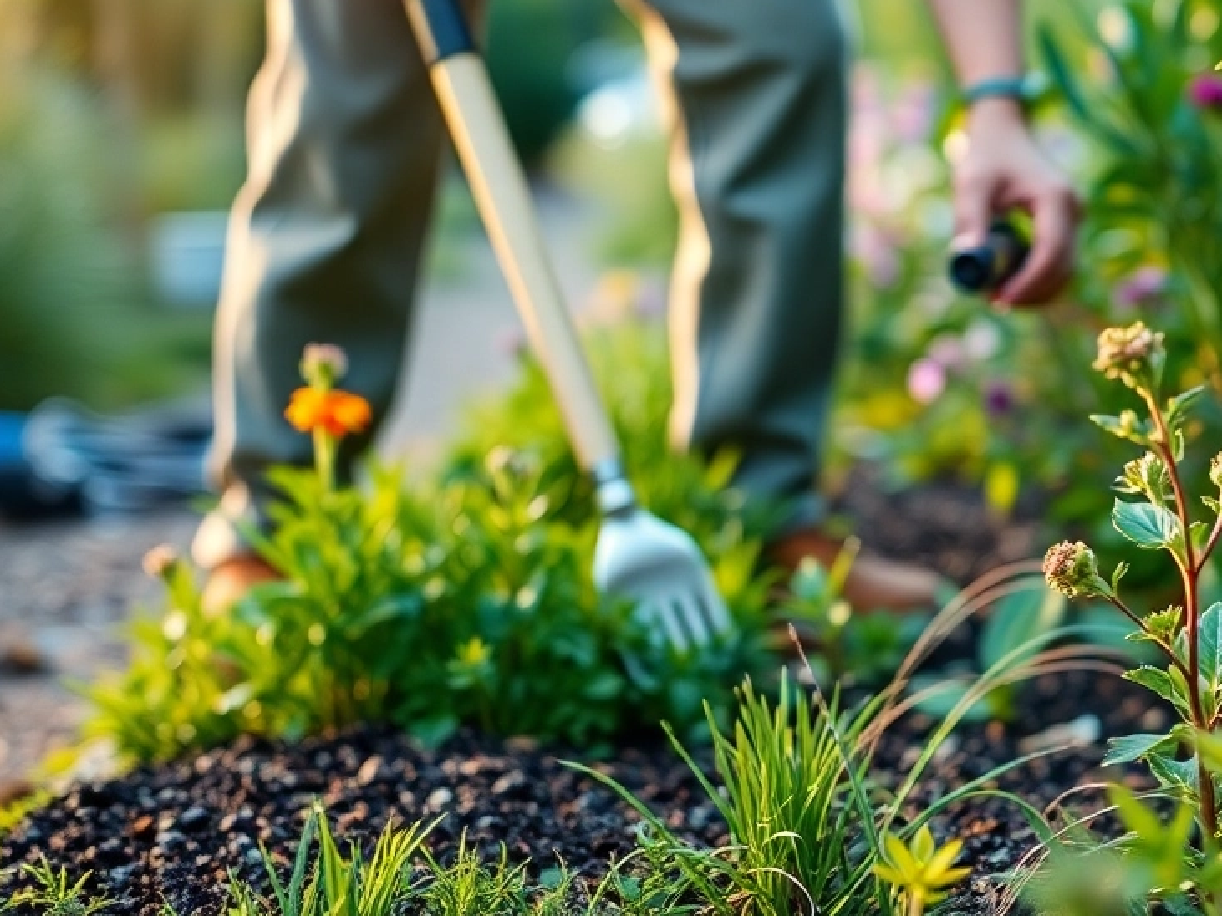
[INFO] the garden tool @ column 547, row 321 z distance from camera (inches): 87
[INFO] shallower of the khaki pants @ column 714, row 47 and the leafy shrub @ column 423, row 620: leafy shrub
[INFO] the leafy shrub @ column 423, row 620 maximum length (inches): 21
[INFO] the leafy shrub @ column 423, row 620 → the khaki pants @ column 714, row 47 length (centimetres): 64
